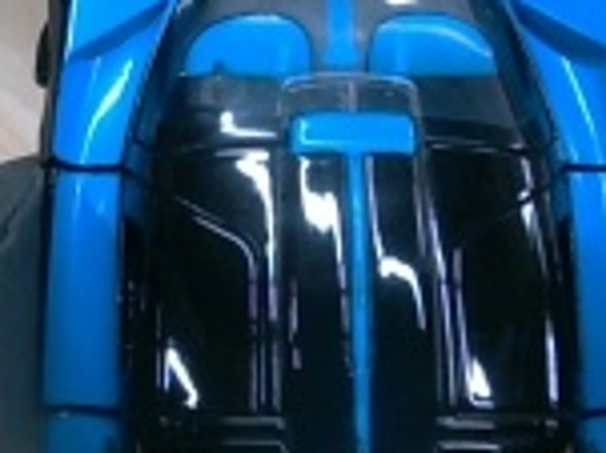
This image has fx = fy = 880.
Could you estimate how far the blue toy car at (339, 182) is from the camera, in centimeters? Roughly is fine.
7
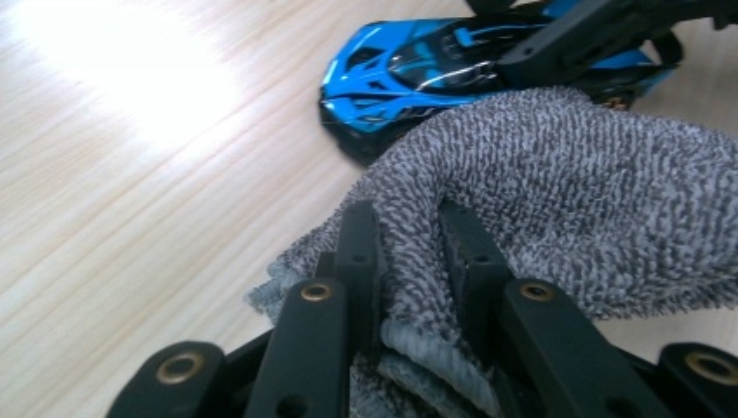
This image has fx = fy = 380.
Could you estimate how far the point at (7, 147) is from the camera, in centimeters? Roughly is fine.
17
